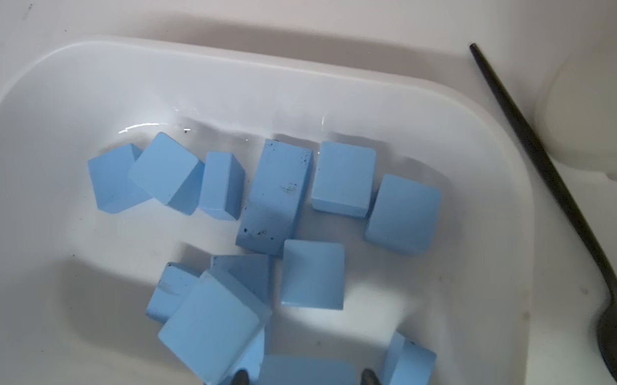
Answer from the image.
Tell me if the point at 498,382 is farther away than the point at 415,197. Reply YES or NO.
NO
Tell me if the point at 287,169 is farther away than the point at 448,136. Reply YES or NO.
YES
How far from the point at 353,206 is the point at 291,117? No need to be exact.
about 6cm
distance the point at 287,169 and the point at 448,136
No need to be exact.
about 8cm
